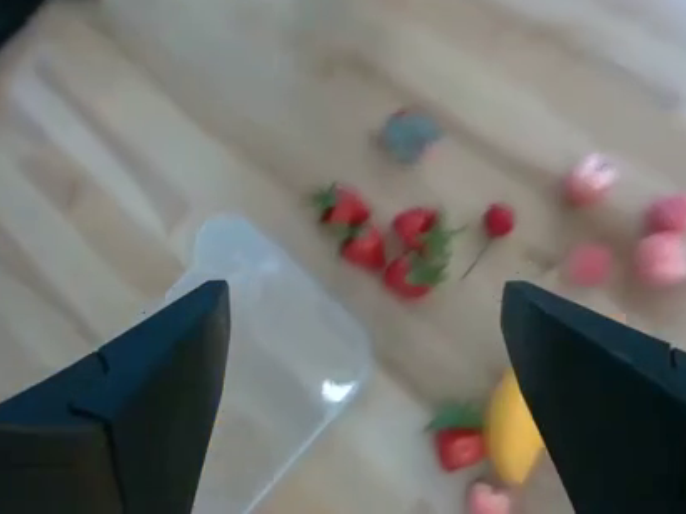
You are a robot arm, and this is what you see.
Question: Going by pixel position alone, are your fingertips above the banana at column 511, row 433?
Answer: yes

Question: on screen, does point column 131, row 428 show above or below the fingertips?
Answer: below

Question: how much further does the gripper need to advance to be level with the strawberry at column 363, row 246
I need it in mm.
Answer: 244 mm

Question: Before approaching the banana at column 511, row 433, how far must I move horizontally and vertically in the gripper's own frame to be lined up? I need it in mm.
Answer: 95 mm to the right, then 178 mm down

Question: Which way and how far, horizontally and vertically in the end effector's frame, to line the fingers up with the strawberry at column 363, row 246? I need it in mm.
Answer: 10 mm to the right, then 96 mm down

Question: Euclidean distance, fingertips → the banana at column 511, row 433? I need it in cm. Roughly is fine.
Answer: 26 cm

